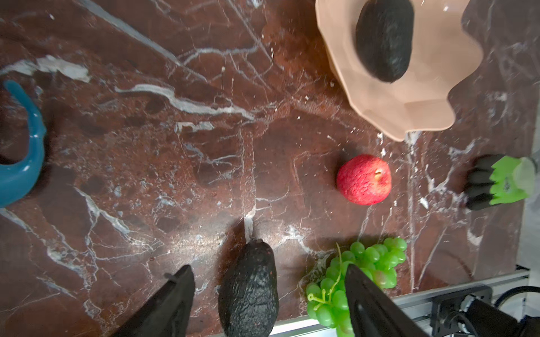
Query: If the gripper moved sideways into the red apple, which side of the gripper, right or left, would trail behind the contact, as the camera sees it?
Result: left
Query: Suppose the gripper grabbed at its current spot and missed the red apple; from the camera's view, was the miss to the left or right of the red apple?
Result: left
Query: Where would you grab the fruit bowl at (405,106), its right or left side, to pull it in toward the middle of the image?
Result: left
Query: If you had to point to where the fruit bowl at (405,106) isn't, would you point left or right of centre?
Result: left
